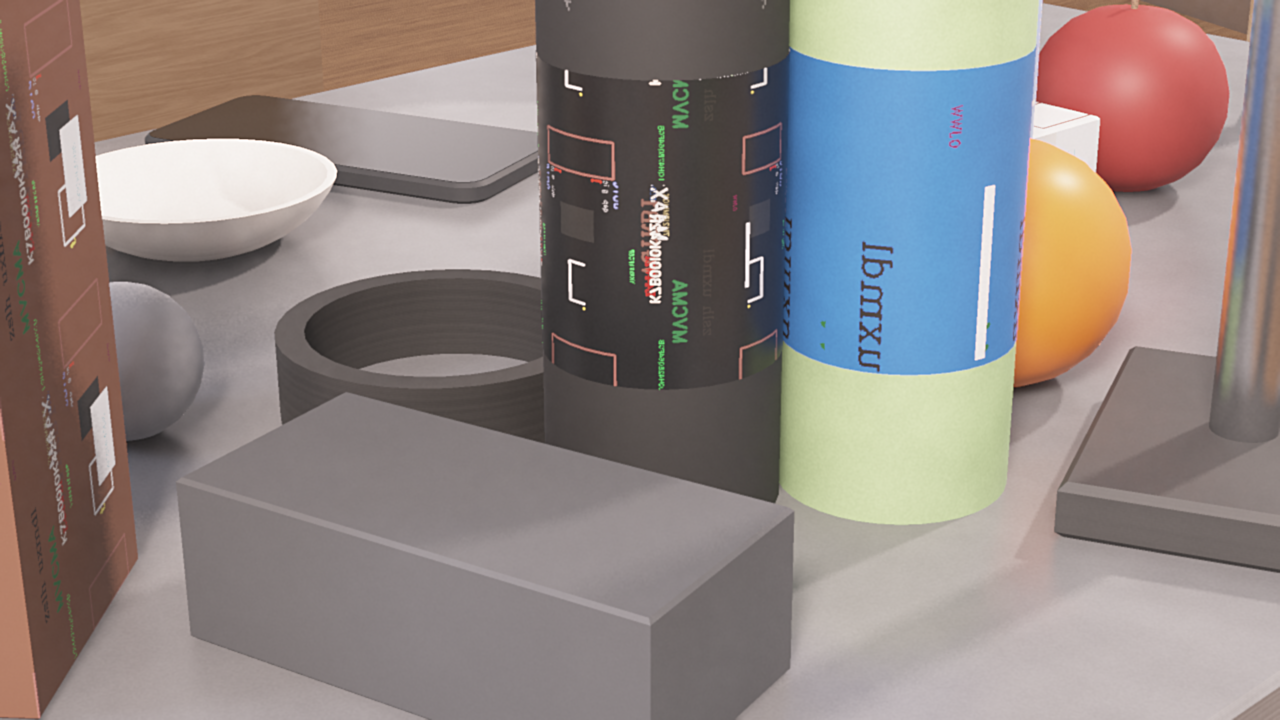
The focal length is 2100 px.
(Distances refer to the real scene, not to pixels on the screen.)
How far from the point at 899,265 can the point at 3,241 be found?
0.204 metres

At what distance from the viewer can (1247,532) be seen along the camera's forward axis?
19.41 inches

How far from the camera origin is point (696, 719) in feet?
1.376

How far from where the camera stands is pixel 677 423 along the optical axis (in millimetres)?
501

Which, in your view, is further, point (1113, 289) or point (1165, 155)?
point (1165, 155)

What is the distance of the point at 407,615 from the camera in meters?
0.429

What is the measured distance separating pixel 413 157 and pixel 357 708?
0.380 metres

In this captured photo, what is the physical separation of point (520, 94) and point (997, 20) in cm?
45.0

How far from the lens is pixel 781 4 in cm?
48.1

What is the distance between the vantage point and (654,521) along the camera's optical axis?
433 millimetres

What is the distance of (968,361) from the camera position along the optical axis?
508mm

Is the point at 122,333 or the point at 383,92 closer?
the point at 122,333

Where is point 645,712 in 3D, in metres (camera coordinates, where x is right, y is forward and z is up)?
(0.001, 0.403, -0.068)

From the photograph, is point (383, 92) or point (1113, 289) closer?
point (1113, 289)

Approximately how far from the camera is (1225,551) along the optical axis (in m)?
0.497

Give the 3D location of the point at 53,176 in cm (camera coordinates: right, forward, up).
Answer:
(-12.3, 43.8, 3.8)

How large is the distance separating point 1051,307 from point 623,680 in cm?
21.1
